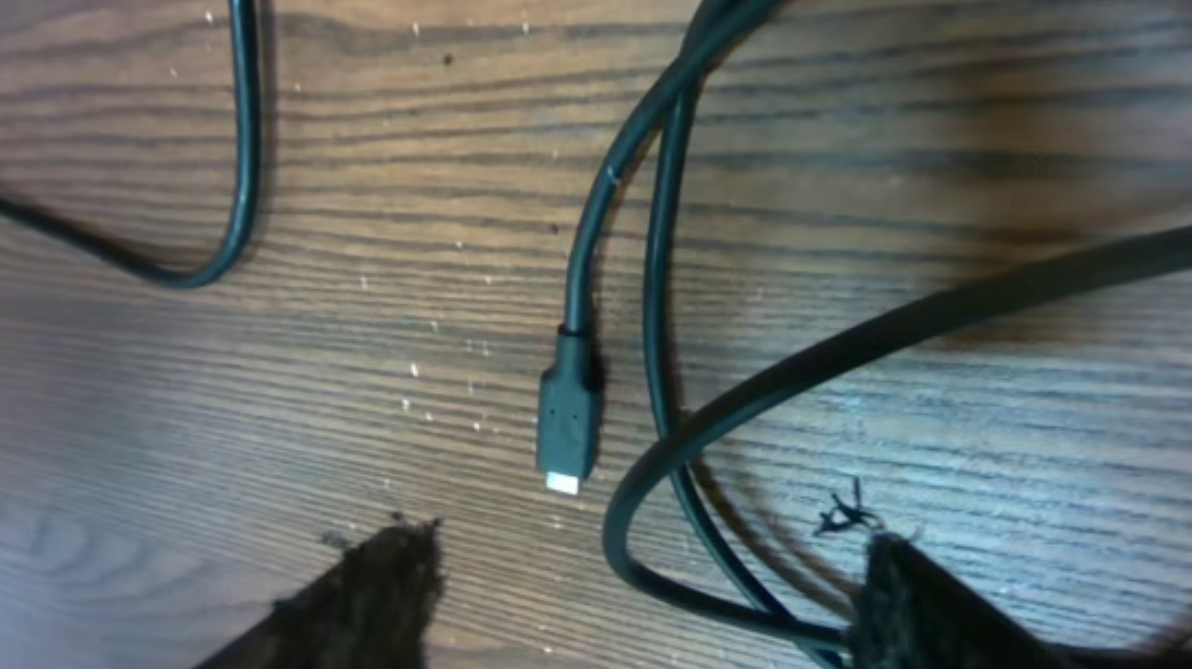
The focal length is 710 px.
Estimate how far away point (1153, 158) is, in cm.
9.6
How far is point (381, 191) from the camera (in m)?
0.150
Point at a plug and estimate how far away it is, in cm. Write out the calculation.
Location: (569, 390)
Endpoints: (538, 410), (600, 414)
Size in pixels = √((600 − 538)² + (414 − 410)²) = 62 px
True size ≈ 1.3 cm
Depth = focal length × true size ÷ size in pixels = 710 × 1.3 ÷ 62 = 14.9 cm
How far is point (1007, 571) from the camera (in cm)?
12.5
